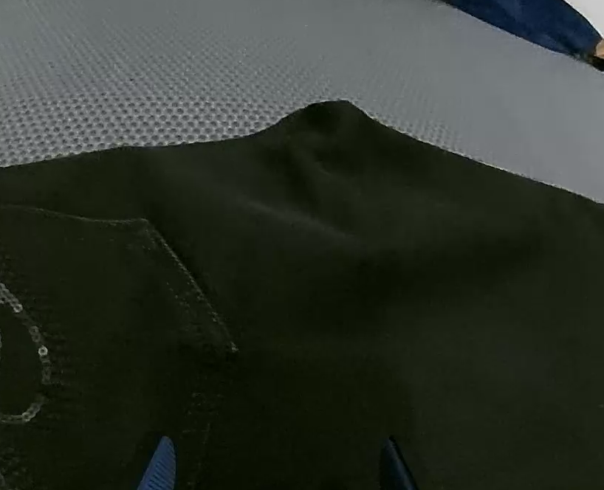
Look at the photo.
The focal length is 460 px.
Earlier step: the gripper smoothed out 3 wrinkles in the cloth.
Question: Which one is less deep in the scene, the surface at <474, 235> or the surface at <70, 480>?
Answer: surface at <70, 480>

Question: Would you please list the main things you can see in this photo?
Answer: Dark garment, grey textured surface, blue item, gripper tips

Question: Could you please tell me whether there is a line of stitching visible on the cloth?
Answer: Yes, there is.

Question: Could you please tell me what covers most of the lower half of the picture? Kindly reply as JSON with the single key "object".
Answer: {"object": "dark fabric garment"}

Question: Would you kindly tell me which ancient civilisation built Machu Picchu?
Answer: Machu Picchu was built by the Inca civilisation.

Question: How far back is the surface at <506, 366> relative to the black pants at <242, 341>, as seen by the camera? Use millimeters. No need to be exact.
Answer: 30

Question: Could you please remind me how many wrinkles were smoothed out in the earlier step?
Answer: 3 wrinkles

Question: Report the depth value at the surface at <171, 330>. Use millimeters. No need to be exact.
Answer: 148

